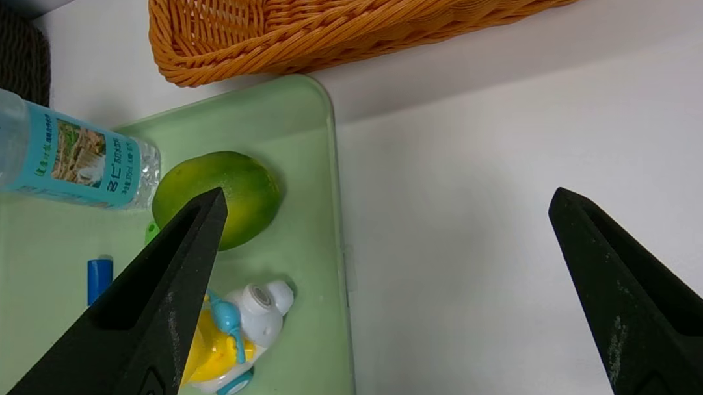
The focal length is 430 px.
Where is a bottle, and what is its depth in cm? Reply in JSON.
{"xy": [10, 147], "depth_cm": 24.7}
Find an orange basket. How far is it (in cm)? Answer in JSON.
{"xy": [232, 30], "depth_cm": 30.0}
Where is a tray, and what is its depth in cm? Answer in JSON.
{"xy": [266, 121], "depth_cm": 32.2}
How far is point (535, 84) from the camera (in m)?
0.27
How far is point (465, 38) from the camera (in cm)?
28.8
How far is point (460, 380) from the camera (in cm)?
24.6
